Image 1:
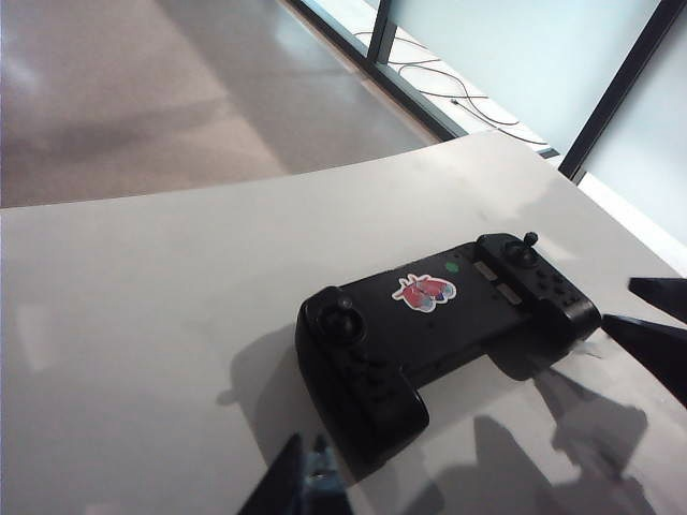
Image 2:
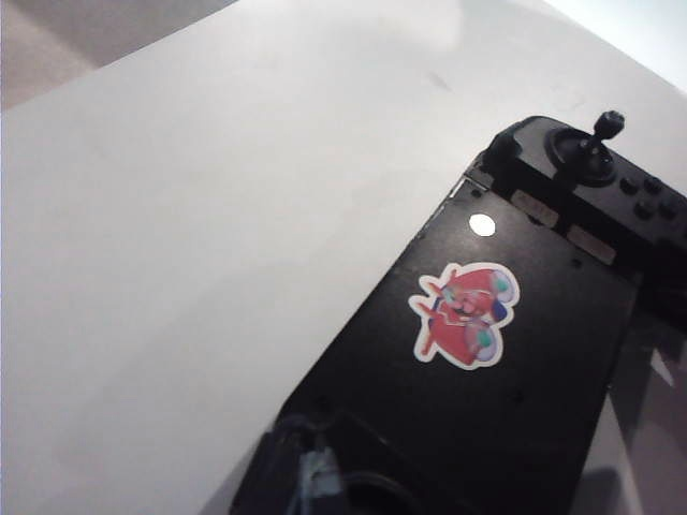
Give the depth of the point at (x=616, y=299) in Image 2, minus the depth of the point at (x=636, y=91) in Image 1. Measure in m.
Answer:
-1.16
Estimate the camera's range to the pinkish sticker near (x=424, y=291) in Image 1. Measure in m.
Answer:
0.35
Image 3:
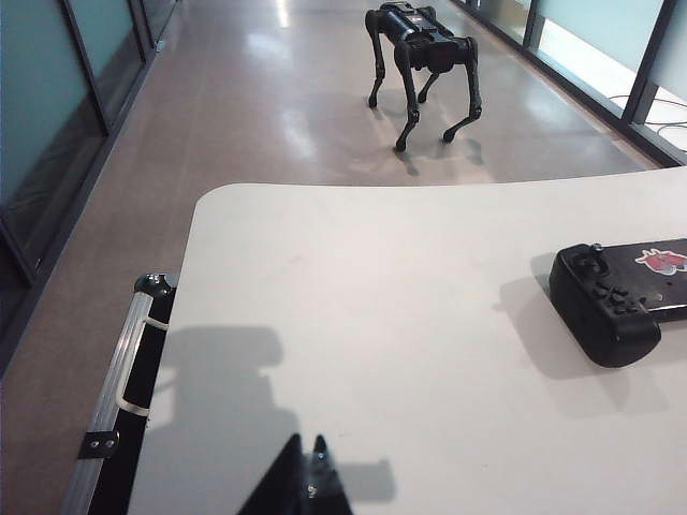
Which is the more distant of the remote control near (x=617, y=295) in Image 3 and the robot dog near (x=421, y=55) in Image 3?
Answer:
robot dog
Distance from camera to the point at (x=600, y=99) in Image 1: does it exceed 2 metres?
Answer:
No.
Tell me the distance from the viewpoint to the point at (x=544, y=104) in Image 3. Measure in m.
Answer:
2.43
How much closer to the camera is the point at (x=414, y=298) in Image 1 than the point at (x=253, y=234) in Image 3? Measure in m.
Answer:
0.14
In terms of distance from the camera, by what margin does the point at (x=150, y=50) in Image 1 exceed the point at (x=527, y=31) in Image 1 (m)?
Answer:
0.38
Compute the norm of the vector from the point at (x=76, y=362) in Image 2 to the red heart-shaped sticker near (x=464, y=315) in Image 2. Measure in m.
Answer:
0.12
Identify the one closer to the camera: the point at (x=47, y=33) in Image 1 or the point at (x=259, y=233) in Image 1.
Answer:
point at (x=259, y=233) in Image 1
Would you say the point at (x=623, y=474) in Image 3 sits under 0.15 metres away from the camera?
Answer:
No.
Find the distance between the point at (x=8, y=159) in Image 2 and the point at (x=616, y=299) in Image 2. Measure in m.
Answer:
0.23
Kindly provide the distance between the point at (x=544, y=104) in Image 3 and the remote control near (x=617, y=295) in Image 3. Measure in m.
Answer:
2.34
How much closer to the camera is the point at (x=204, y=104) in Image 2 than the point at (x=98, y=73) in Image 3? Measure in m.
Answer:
1.82
